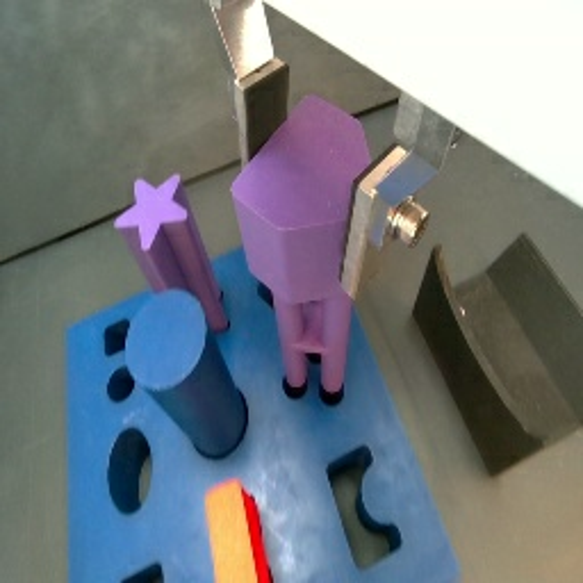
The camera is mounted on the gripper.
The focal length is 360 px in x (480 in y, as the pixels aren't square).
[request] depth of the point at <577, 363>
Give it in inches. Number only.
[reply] 10.9
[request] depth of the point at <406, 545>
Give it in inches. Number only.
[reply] 8.4
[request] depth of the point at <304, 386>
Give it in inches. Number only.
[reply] 9.9
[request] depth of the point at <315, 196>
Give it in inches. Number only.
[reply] 5.5
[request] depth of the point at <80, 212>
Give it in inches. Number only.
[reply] 15.9
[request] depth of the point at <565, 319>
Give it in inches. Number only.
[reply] 11.2
